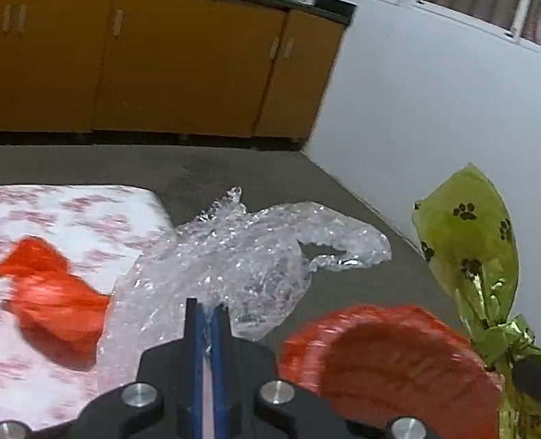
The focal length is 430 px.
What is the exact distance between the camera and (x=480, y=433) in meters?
0.414

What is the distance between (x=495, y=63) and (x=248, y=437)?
5.675ft

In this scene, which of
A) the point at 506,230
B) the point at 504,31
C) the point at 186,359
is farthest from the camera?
the point at 504,31

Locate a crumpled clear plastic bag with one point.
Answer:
(243, 261)

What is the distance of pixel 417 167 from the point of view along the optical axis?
176.8cm

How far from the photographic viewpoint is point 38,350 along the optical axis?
290 millimetres

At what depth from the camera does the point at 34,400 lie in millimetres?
254

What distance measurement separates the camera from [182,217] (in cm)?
145.2

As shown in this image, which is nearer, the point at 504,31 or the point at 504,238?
the point at 504,238

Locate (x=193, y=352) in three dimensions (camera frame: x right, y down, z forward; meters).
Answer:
(-0.016, 0.029, 0.088)

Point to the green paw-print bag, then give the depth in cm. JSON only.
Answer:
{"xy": [477, 268], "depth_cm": 24.2}

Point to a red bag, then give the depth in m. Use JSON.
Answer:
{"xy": [57, 303], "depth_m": 0.280}

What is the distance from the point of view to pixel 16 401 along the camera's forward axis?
0.246 meters

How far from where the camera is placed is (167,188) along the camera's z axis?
5.173 ft

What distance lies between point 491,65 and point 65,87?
1689mm

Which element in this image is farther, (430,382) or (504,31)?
(504,31)

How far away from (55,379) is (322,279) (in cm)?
116.6

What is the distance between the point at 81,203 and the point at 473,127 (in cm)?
151.9

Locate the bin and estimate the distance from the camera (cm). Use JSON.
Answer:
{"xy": [402, 371], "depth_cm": 50.0}

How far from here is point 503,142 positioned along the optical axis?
142.1cm

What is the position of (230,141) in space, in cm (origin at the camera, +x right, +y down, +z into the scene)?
(-20.3, -40.6, 216.9)
